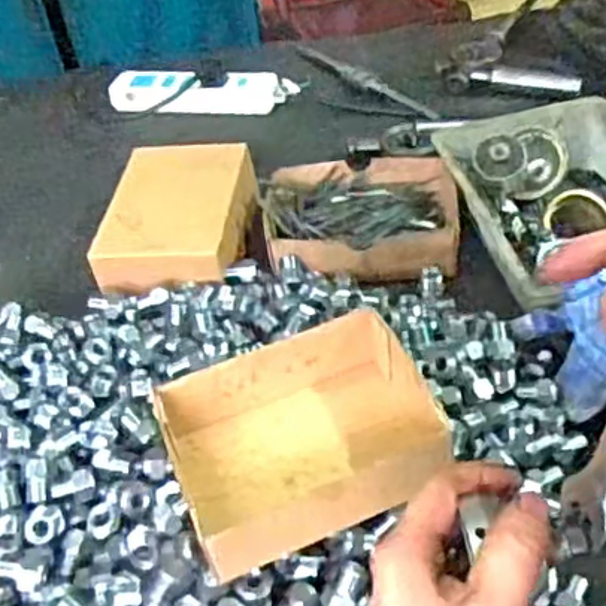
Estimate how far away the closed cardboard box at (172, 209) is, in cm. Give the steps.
Opposite edges: (102, 217), (252, 217)
True span ≈ 13.9 cm
Apparent span = 252 - 102 = 150 px
Focal length ≈ 850 px
Distance = focal length * true span / apparent span = 850 * 13.9 / 150 = 78.8 cm
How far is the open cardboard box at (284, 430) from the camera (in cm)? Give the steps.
Opposite edges: (181, 490), (428, 384)
True span ≈ 17.0 cm
Apparent span = sqrt((428 - 181)^2 + (490 - 384)^2) = 269 px
Distance = focal length * true span / apparent span = 850 * 17.0 / 269 = 53.7 cm
